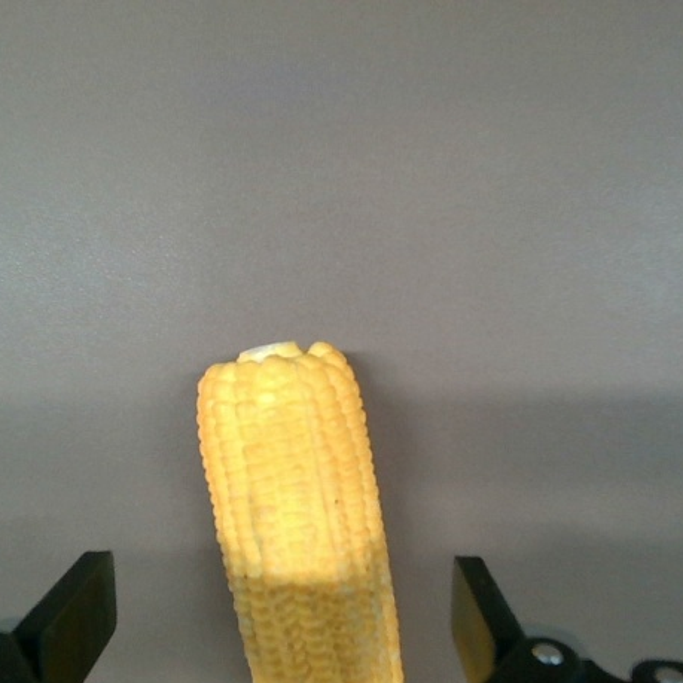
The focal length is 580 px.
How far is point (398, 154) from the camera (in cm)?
19.7
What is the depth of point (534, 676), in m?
0.098
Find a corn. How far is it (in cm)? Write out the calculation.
Location: (281, 417)
Edge pixels: (221, 548), (381, 521)
Apparent size = √((381 − 221)² + (548 − 521)²) = 162 px
Real size ≈ 4.8 cm
Distance from the camera = focal length × real size ÷ apparent size = 580 × 4.8 ÷ 162 = 17.2 cm
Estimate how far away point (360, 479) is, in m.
0.170
